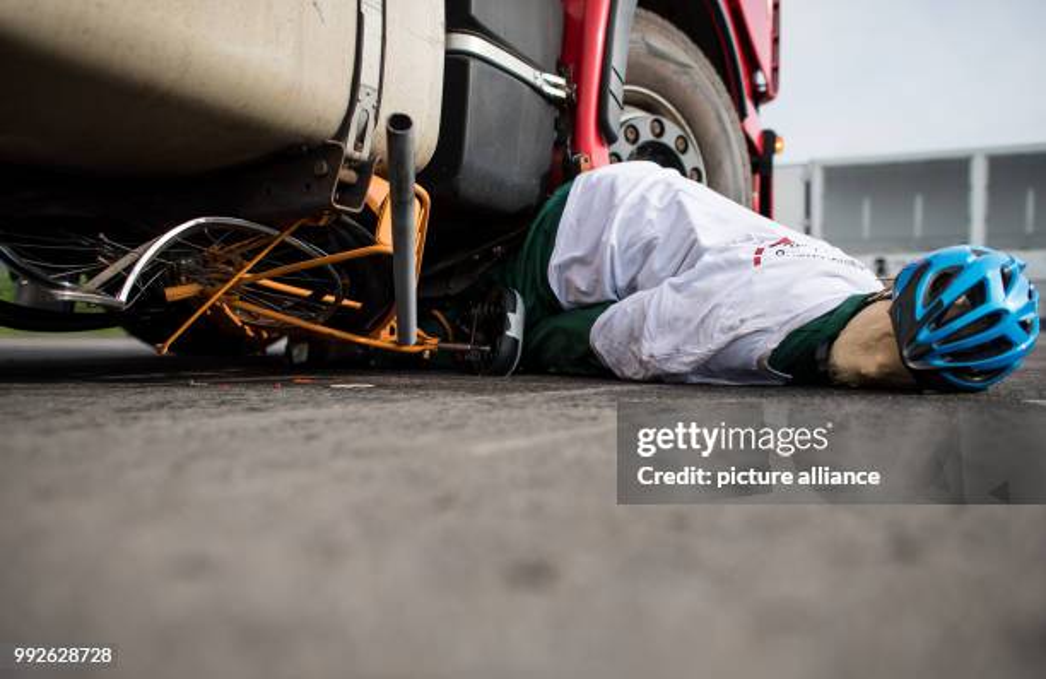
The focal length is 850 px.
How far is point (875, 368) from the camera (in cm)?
152.7
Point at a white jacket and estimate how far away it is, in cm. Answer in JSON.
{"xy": [689, 276], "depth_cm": 172.3}
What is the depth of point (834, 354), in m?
1.56
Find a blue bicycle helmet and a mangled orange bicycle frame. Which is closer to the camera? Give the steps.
Blue bicycle helmet: at (964, 317), depth ≈ 145.4 cm
Mangled orange bicycle frame: at (267, 279), depth ≈ 177.5 cm
Compare the depths: 145.4 < 177.5
Closer to the camera: blue bicycle helmet
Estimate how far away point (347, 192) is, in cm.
155.8
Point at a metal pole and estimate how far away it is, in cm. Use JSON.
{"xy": [404, 224], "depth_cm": 148.4}
